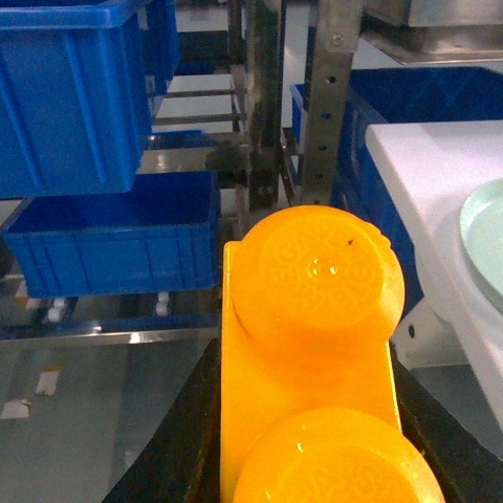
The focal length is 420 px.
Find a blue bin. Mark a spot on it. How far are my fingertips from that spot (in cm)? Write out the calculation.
Where the fingertips would meet: pixel (290, 356), depth ≈ 10.0 cm
Blue bin: pixel (141, 240), depth ≈ 85.0 cm
Ahead = object depth − fingertip depth = 85.0 − 10.0 = 75.0 cm
Right of the fingertips ≈ -23.4 cm
Down from the fingertips ≈ -6.4 cm
Straight-line distance = √(ahead² + right² + down²) = √(75.0² + (-23.4)² + (-6.4)²) = 78.8 cm
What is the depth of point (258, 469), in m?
0.060
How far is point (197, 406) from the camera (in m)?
0.071
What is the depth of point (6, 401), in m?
1.046
